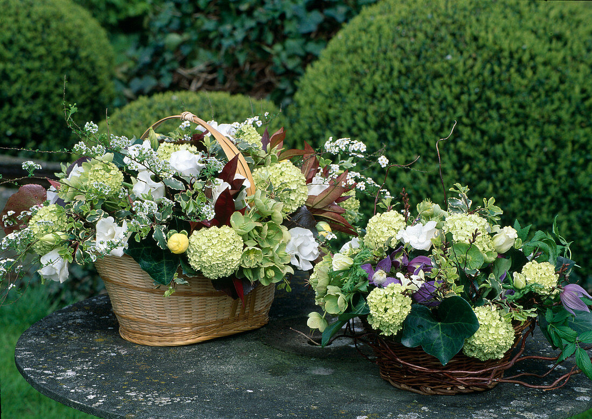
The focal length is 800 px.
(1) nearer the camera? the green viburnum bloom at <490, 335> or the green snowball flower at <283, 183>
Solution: green viburnum bloom
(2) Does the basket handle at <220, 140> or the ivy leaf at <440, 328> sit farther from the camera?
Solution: basket handle
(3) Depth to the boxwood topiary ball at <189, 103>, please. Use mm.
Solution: 2123
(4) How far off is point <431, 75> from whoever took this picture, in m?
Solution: 1.796
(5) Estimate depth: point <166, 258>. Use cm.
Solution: 113.2
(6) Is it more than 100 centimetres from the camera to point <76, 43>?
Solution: Yes.
